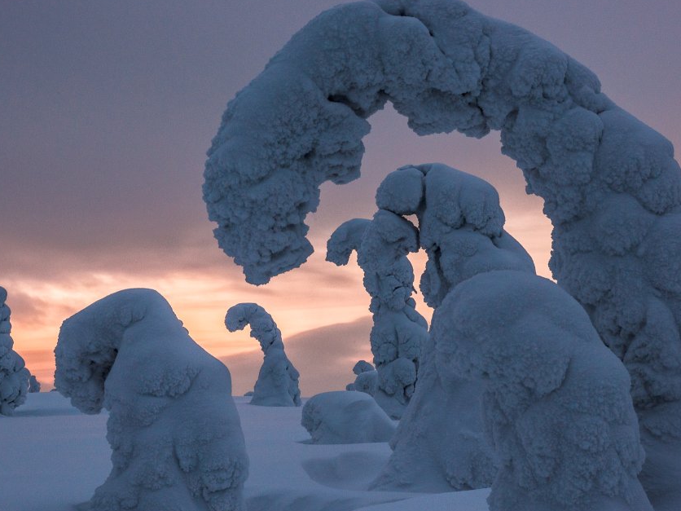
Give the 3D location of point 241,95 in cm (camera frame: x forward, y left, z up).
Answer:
(284, 40, 64)

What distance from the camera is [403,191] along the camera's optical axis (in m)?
6.38

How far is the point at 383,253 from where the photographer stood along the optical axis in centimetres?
662

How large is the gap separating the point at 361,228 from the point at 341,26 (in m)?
7.70

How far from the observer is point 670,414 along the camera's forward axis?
9.17 feet

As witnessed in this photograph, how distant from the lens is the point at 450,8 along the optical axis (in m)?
3.01

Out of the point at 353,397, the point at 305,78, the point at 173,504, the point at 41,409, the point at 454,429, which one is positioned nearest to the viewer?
the point at 305,78

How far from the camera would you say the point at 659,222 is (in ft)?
9.45

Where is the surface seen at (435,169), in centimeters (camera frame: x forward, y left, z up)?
(654, -88, 79)

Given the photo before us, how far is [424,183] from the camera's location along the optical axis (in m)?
6.45

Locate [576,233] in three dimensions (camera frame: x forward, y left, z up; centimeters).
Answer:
(301, -101, 9)

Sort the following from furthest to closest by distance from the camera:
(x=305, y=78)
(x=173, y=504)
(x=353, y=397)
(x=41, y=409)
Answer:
1. (x=41, y=409)
2. (x=353, y=397)
3. (x=173, y=504)
4. (x=305, y=78)

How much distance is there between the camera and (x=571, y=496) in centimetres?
219

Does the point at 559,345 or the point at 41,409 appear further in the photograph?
the point at 41,409

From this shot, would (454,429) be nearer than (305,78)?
No

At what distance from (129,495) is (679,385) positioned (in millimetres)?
2806

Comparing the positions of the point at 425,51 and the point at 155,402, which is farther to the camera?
the point at 155,402

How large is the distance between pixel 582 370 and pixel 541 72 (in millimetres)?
1330

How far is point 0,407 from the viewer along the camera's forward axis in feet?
41.7

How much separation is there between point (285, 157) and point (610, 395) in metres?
1.47

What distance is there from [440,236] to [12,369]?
9843 mm

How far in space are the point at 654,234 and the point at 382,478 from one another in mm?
3321

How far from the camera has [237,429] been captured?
3.94 m
